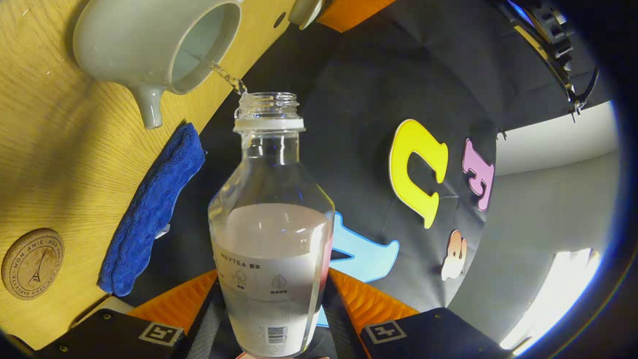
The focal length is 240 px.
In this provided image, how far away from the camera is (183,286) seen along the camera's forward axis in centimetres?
9.7

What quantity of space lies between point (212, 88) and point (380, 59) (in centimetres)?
50.0

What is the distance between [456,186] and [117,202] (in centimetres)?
105.1

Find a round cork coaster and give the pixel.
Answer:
[32, 264]

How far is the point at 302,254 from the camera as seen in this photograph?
0.085m

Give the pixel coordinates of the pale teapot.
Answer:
(146,34)

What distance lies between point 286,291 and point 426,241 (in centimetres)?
77.4

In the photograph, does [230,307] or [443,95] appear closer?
[230,307]

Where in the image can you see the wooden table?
(23, 135)

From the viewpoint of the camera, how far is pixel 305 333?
0.110m

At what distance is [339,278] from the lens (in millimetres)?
124

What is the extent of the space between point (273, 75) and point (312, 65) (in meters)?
0.106

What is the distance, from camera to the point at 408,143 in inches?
26.56

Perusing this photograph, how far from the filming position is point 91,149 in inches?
5.27

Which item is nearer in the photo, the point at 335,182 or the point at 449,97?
the point at 335,182

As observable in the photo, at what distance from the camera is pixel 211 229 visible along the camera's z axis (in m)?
0.091

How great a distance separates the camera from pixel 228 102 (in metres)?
0.487

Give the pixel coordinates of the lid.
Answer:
(308,1)

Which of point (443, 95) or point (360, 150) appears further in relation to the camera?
point (443, 95)

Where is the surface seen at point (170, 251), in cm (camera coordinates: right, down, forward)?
(-29.3, 17.4, 38.0)

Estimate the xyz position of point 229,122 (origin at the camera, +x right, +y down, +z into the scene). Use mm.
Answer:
(-199, -146, 479)

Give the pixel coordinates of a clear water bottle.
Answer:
[273, 230]
